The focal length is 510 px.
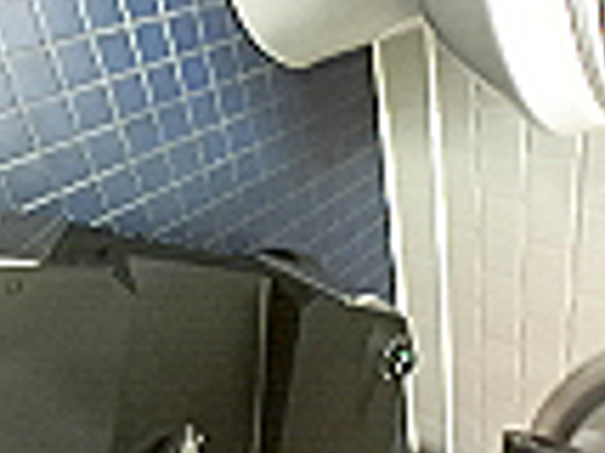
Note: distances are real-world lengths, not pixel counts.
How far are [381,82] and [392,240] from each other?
324 millimetres

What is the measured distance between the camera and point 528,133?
0.835 m

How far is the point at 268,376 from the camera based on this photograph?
20.07 inches

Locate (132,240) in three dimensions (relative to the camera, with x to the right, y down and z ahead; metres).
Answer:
(-0.155, 0.013, 0.452)

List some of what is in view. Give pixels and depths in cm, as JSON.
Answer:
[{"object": "toilet bowl", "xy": [489, 31], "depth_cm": 46.6}, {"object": "floor tiles", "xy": [65, 99], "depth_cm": 57.1}]

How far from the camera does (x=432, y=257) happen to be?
1047 millimetres

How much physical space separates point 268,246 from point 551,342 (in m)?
0.535

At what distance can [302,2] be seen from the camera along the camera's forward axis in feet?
2.187

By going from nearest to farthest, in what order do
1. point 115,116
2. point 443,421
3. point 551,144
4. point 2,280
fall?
point 2,280 → point 115,116 → point 551,144 → point 443,421

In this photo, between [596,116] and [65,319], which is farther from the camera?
[596,116]

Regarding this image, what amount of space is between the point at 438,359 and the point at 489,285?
0.245 metres

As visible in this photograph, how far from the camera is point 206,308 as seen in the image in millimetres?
467

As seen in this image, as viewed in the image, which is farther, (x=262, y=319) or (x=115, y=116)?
(x=115, y=116)

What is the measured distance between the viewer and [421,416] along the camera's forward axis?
4.088 feet

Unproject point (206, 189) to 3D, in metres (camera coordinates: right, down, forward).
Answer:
(-0.140, -0.053, 0.731)

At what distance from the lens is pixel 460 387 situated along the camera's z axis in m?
1.127

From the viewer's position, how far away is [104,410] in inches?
13.97

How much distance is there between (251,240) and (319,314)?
0.316 metres
